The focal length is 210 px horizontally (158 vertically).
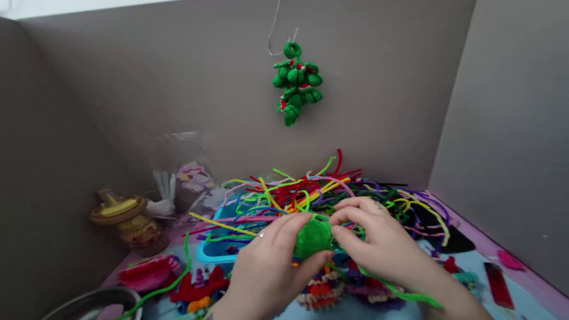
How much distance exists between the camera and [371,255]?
0.20 metres

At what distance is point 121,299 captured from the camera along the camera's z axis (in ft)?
1.38

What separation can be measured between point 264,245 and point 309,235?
0.185ft

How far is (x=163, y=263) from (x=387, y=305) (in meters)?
0.38

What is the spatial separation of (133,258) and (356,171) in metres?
0.57

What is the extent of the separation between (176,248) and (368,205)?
18.99 inches

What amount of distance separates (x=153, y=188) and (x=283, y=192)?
343 mm

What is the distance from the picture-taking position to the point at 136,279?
0.36 meters

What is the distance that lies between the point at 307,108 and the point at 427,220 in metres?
0.45

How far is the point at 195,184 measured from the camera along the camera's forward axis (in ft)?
1.80

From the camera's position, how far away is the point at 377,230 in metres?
0.21

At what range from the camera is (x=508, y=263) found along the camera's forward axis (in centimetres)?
35.0

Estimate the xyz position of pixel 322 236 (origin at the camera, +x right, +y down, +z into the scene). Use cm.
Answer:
(4.6, 12.0, 24.5)

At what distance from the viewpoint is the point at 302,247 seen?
0.802ft

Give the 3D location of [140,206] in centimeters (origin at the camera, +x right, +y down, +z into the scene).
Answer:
(-29.2, 12.6, 44.8)

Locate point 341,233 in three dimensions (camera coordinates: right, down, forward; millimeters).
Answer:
(67, 113, 239)

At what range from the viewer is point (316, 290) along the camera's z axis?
12.70 inches

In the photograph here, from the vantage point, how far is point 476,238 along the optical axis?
415 mm
